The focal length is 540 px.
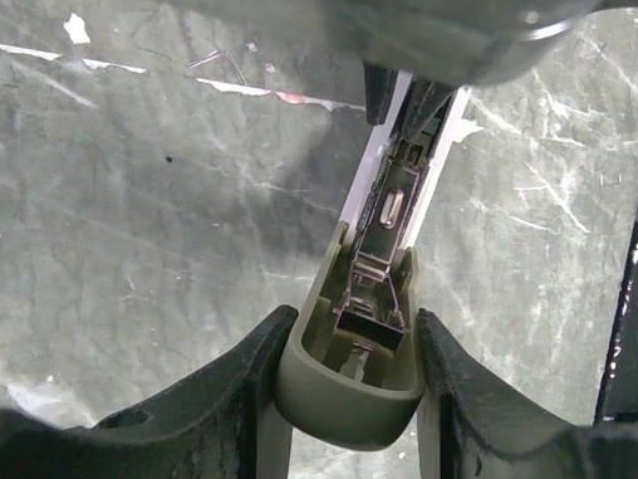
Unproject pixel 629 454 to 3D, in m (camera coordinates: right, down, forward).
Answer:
(0.019, 0.013, 0.031)

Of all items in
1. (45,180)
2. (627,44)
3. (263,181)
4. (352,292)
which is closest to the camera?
(352,292)

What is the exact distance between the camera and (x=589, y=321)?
0.266 meters

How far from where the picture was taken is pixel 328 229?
0.214 m

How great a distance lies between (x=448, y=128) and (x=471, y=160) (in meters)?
0.043

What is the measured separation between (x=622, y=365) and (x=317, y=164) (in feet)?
0.670

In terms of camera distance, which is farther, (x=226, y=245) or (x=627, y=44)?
(x=627, y=44)

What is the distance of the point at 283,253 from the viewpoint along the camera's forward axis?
21.0 cm

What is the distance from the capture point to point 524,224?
242 millimetres

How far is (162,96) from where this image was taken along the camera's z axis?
18.9 centimetres

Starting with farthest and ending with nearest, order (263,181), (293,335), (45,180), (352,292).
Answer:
(263,181)
(45,180)
(352,292)
(293,335)

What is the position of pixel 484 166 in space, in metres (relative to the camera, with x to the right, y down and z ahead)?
(0.072, -0.032, 0.230)

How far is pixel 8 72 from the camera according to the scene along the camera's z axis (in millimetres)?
175

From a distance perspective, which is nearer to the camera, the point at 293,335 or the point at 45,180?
the point at 293,335

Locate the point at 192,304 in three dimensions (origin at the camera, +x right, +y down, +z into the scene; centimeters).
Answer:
(-4.5, 2.4, 20.4)

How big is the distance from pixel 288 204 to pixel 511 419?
5.76 inches

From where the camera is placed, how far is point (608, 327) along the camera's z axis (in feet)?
0.888

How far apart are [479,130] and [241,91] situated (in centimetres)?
10.0

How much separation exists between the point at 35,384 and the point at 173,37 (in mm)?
125

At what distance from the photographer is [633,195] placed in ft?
0.852

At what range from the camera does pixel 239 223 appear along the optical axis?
0.204 m

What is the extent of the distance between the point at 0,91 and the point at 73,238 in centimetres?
4.9

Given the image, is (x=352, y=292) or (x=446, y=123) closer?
(x=352, y=292)
